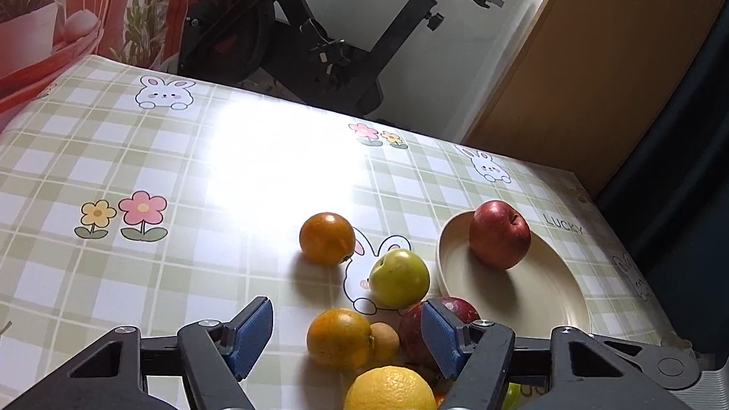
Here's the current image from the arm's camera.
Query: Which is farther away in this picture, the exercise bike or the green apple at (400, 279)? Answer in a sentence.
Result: The exercise bike is more distant.
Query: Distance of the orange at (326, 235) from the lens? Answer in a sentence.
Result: The camera is 27.9 centimeters from the orange at (326, 235).
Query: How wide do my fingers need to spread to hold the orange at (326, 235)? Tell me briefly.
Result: 4.2 centimeters or so.
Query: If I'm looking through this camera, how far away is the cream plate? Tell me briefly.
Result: Looks like 35.4 centimeters.
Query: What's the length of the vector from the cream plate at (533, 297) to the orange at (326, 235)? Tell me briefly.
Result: 23.2 centimeters
